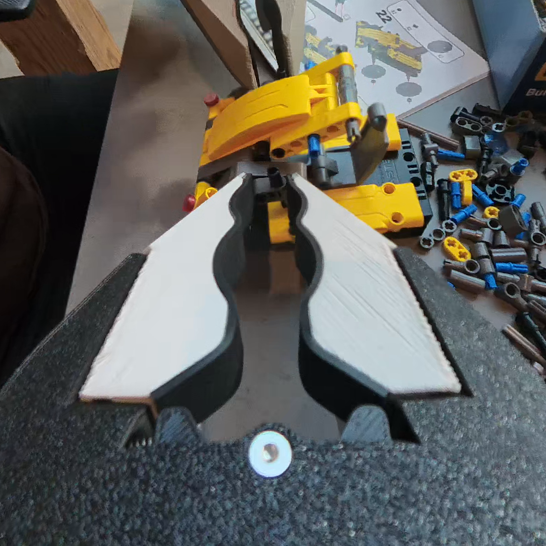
Prompt: Which has more distance from the camera: point column 257, row 376 or point column 489, row 420?
(A) point column 489, row 420
(B) point column 257, row 376
Response: B

Prompt: Kindly provide the distance between point column 121, row 157 and point column 312, row 458.
(A) 70 centimeters
(B) 41 centimeters
(C) 14 centimeters
(D) 24 centimeters
Response: D

Prompt: Does the camera see point column 121, row 157 from a shorter distance than point column 515, row 174?
(A) No
(B) Yes
Response: A

Prompt: Tell me the distance between point column 26, row 327 and point column 242, row 422.
(A) 25 centimeters
(B) 18 centimeters
(C) 9 centimeters
(D) 13 centimeters
Response: A

Prompt: Does point column 242, row 422 or point column 26, row 327 sit farther from the camera?
(A) point column 26, row 327
(B) point column 242, row 422
Response: A

Prompt: What distance separates point column 312, row 458 from the camera?
(A) 12 centimeters
(B) 6 centimeters
Response: B

